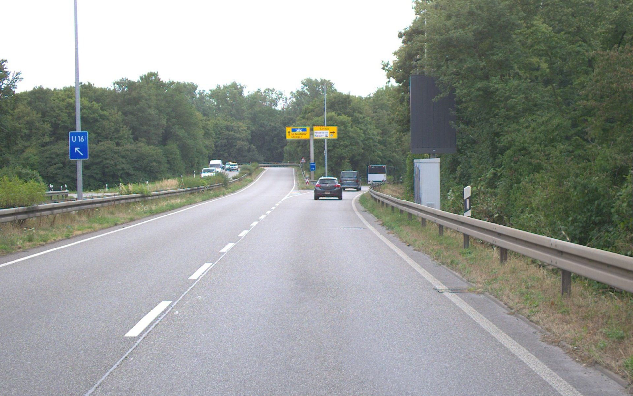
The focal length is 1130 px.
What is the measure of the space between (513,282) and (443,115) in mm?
28164

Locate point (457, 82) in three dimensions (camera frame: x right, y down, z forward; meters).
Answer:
(5.12, -3.97, 40.37)

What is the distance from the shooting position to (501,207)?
32969 mm

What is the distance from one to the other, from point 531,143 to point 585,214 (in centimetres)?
707

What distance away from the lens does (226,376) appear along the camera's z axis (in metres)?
8.46

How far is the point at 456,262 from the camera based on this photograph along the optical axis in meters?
18.6

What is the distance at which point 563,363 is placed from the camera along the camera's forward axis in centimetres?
916

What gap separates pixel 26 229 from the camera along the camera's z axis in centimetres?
2601

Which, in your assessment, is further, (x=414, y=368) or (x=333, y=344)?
(x=333, y=344)

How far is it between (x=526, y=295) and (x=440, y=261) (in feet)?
20.5

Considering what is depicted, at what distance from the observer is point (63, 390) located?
789cm

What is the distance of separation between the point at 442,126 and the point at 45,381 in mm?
35022

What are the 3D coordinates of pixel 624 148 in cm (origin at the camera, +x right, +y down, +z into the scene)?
(680, -99, 2477)

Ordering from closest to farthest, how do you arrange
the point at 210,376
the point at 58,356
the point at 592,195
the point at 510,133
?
the point at 210,376, the point at 58,356, the point at 592,195, the point at 510,133

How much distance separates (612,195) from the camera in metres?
25.5

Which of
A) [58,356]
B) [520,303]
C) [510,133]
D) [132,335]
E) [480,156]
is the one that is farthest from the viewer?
[480,156]

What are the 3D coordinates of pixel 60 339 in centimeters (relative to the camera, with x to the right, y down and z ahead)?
(-230, 131, 1024)

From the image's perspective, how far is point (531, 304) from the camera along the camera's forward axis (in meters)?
12.4

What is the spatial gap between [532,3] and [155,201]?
18471 millimetres

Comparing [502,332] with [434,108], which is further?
[434,108]

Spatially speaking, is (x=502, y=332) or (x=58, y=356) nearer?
(x=58, y=356)

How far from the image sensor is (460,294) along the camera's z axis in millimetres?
14414

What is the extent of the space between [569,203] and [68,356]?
19410 mm
